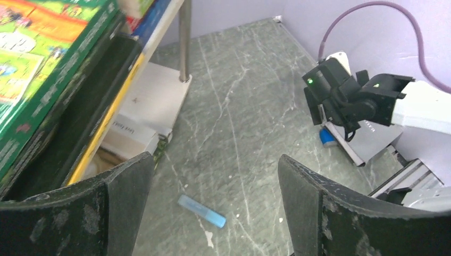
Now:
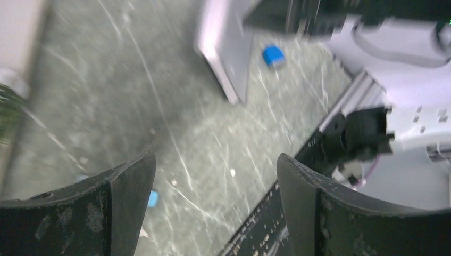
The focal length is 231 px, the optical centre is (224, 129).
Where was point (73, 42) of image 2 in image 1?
[194, 111]
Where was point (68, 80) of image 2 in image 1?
[187, 134]
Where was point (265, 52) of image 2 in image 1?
[321, 133]
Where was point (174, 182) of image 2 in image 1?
[237, 215]
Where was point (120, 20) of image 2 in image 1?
[223, 100]
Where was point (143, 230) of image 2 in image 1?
[210, 241]
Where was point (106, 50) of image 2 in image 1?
[211, 118]
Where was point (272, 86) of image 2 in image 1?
[323, 160]
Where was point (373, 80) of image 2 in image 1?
[429, 171]
